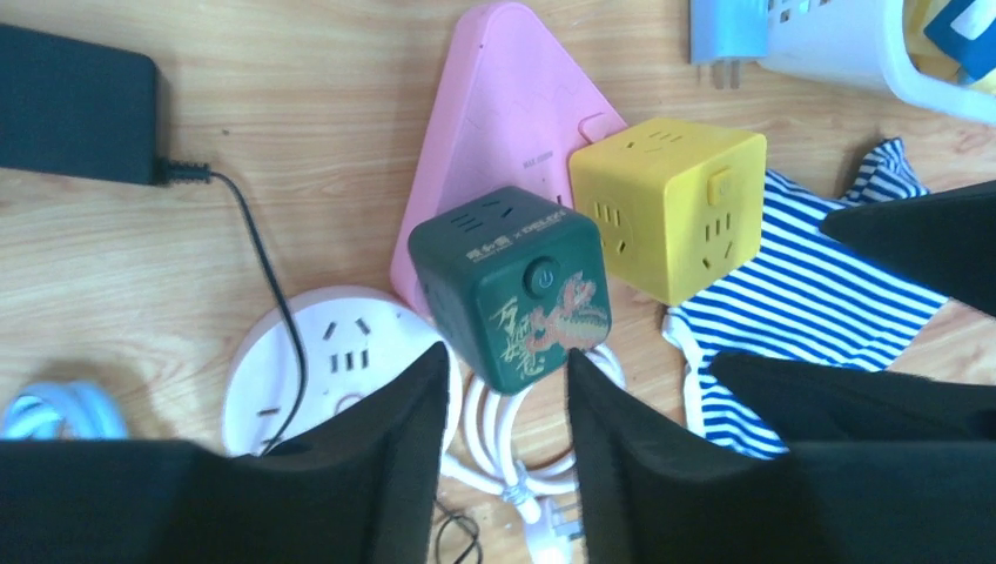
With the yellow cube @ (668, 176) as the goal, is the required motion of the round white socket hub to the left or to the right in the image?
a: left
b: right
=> b: right
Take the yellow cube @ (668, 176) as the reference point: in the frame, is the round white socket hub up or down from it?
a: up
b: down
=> b: down
